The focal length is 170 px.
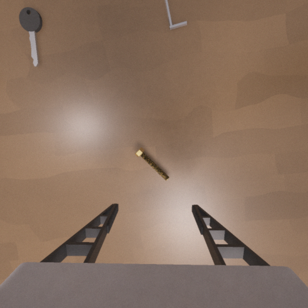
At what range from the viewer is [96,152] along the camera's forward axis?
0.615 feet

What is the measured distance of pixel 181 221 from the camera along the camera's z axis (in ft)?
0.658

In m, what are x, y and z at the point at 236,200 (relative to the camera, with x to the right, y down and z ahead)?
(0.094, 0.052, 0.193)

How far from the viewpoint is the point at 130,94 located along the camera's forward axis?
6.83 inches

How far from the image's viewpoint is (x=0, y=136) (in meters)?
0.188

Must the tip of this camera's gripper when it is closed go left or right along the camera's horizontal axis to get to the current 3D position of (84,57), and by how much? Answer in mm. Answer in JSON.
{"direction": "left", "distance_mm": 70}

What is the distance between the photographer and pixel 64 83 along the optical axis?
17.4 cm

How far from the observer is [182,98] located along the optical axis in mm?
172

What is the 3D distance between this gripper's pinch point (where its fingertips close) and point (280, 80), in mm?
173

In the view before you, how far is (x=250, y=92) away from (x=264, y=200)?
0.120 m

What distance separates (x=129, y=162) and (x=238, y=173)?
121 millimetres

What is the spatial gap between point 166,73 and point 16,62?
152mm

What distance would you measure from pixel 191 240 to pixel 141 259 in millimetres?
66

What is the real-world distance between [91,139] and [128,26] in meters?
0.117

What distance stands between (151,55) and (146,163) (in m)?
0.110

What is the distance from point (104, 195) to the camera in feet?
0.648

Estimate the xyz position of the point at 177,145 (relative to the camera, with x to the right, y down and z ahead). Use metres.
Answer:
(0.026, -0.009, 0.182)

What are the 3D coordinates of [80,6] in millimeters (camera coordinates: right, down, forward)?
(-69, -139, 159)

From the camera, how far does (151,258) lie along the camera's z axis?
0.213 m

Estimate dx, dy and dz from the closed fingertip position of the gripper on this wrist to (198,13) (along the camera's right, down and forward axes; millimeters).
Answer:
(40, -179, 2)

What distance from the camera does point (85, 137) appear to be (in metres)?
0.184
